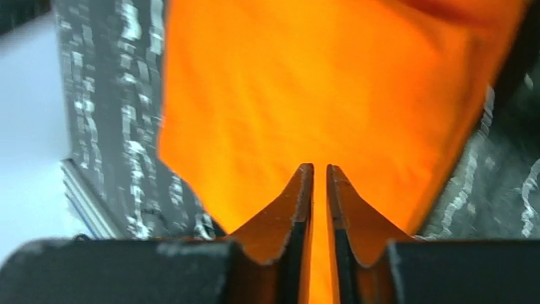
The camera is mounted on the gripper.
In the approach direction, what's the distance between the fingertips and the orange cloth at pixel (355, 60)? About 50 millimeters along the axis.
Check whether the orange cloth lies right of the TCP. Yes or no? yes
